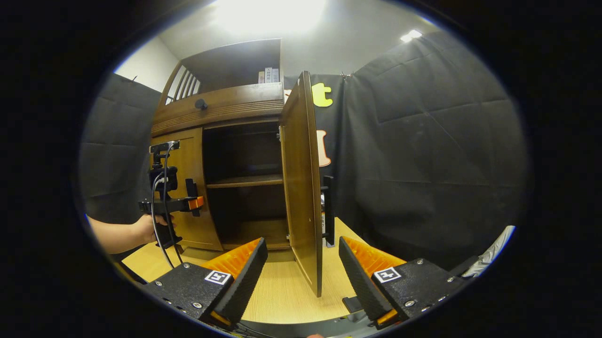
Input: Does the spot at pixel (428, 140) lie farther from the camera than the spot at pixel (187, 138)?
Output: yes
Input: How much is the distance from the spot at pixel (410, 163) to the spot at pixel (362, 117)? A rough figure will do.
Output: 49 cm
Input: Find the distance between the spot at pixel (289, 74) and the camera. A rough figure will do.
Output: 112 cm
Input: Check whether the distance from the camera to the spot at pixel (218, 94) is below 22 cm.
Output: no
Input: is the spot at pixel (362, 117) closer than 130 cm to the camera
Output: yes
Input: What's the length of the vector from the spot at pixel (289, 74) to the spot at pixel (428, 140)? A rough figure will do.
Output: 127 cm
